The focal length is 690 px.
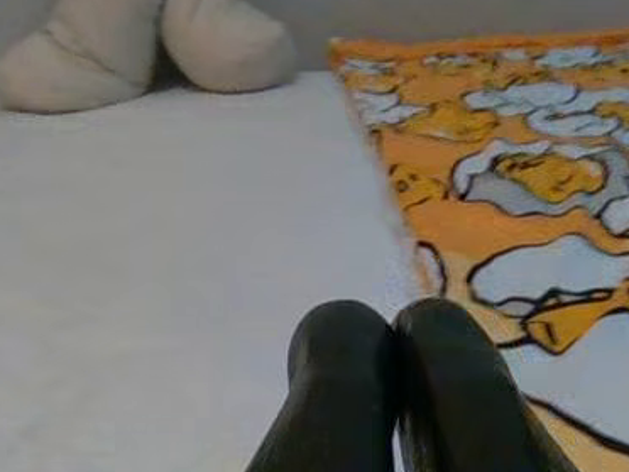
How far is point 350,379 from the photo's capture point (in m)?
0.08

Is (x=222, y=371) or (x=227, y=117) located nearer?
(x=222, y=371)

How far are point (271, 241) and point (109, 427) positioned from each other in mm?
245

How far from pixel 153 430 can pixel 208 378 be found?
53mm

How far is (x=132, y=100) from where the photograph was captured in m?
1.08

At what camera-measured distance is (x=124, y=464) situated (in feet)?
1.17

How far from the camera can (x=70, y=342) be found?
471 mm

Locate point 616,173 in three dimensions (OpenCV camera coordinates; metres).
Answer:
(0.279, -0.057, 0.632)

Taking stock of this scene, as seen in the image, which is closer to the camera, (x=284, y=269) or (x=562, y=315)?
(x=562, y=315)

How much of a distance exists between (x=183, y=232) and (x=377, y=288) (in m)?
0.21

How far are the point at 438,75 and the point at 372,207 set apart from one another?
1.551 ft

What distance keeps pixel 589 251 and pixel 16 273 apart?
45.2cm

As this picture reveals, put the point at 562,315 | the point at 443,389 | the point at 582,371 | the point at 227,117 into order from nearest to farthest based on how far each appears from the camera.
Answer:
the point at 443,389 → the point at 582,371 → the point at 562,315 → the point at 227,117

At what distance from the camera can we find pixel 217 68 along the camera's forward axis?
105.3 cm

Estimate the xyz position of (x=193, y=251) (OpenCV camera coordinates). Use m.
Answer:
(-0.102, 0.014, 0.586)

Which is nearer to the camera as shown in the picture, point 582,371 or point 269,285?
point 582,371

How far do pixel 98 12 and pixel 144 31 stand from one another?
0.225ft

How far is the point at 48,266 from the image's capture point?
1.910ft

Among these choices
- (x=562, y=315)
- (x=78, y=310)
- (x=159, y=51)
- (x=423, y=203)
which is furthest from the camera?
(x=159, y=51)

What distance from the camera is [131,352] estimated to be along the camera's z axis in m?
0.45

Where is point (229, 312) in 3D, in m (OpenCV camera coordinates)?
(-0.060, 0.055, 0.491)

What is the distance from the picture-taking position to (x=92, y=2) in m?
1.04

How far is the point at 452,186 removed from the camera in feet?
2.07
